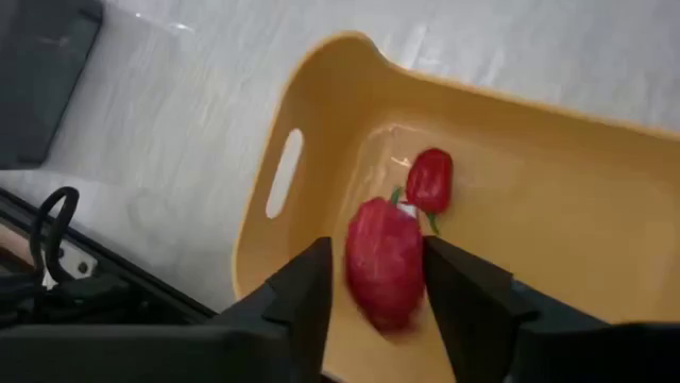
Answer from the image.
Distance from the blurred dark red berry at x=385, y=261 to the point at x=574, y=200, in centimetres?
I get 14.2 centimetres.
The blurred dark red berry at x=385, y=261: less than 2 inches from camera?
nope
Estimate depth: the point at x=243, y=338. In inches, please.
The camera is 1.6 inches from the point at x=243, y=338.
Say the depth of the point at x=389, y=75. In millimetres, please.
About 176 millimetres.
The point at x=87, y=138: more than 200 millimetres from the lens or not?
yep
